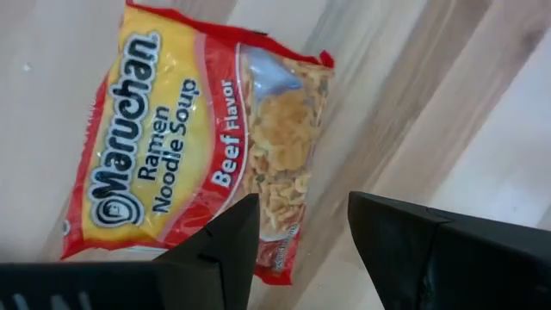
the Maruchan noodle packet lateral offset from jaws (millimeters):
48 left
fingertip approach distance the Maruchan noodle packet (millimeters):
41
